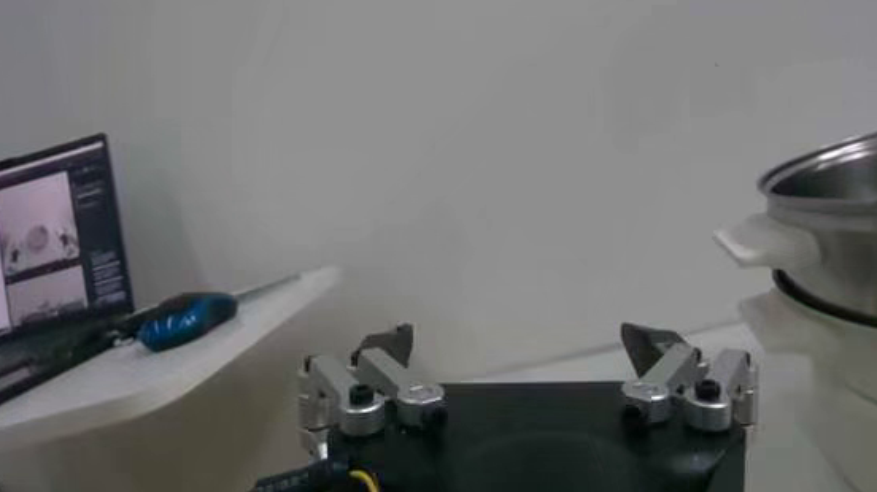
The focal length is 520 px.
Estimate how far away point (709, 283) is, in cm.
67.0
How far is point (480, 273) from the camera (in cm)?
71.2
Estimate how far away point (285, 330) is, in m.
0.768
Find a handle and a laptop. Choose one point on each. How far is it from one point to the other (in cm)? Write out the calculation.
Handle: pixel (763, 243), depth: about 33.9 cm
Laptop: pixel (53, 276), depth: about 71.3 cm
Difference in the image plane: about 78.6 cm
Depth difference = 71.3 - 33.9 = 37.4 cm
Distance = sqrt(difference in the image plane^2 + depth difference^2) = sqrt(78.6^2 + 37.4^2) = 87.0 cm
